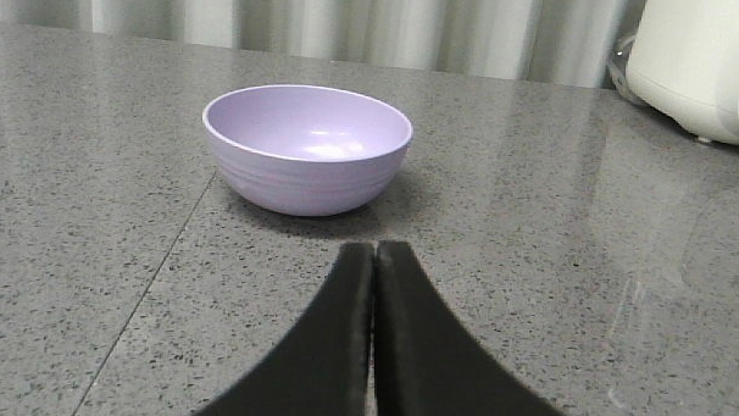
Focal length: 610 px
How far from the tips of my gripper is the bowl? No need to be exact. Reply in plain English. Straight-line range from the fingertips to the bowl: 13 inches.
